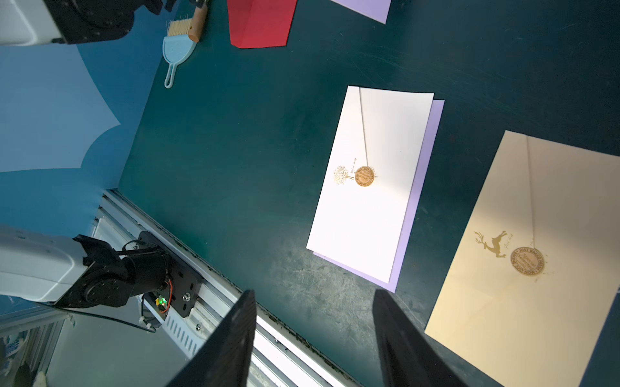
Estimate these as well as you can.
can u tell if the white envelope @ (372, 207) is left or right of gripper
Right, judging by the image.
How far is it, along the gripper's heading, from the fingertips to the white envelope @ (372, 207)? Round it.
Around 7 in to go.
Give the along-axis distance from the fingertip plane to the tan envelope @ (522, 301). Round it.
3 in in the pointing direction.
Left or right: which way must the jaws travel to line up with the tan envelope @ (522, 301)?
Right.
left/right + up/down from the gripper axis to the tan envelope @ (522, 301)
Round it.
Go 8 in to the right and 4 in down.
